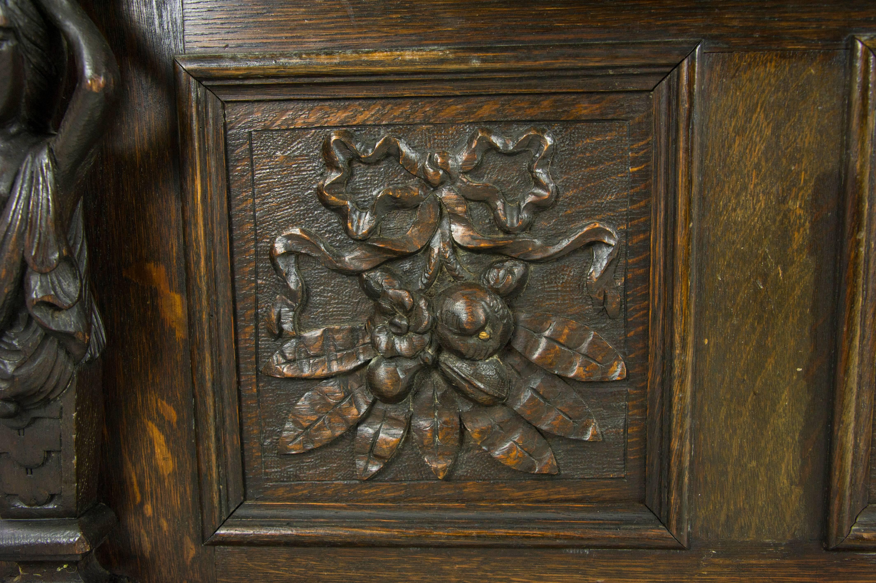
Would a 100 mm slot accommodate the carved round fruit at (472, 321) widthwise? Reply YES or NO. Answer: YES.
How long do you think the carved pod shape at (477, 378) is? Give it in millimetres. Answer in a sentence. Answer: It measures roughly 52 mm.
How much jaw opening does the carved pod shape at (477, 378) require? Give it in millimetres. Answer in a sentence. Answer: My estimate is 32 mm.
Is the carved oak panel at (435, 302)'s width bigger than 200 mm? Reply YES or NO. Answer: YES.
